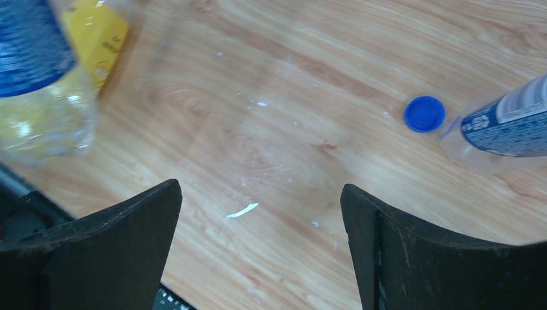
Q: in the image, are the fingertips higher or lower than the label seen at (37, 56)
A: The fingertips are lower in the image.
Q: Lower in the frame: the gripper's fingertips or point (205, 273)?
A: In the frame, point (205, 273) appears lower than the gripper's fingertips.
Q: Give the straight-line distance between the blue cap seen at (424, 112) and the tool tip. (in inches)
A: 6.9 inches, roughly.
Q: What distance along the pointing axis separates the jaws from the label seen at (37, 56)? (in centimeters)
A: It's 5.6 centimeters.
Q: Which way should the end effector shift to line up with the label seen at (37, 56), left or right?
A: I'd say left.
